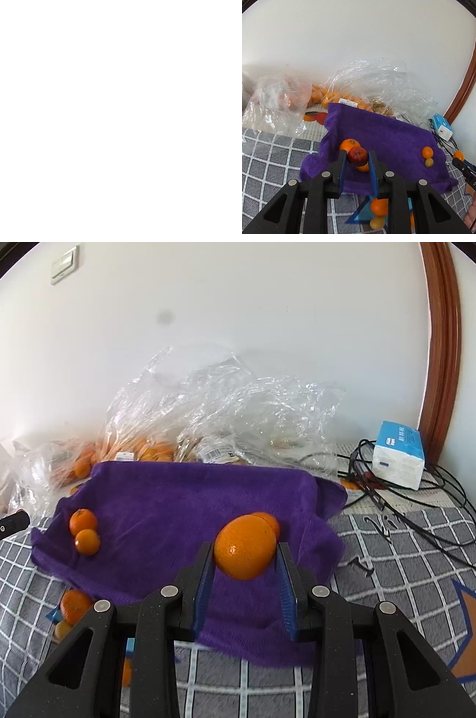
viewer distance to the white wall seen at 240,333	33.8 centimeters.
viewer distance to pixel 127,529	26.1 centimeters.
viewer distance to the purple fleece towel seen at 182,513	28.0 centimeters.
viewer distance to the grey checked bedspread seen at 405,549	20.1 centimeters.
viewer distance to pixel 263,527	11.2 centimeters.
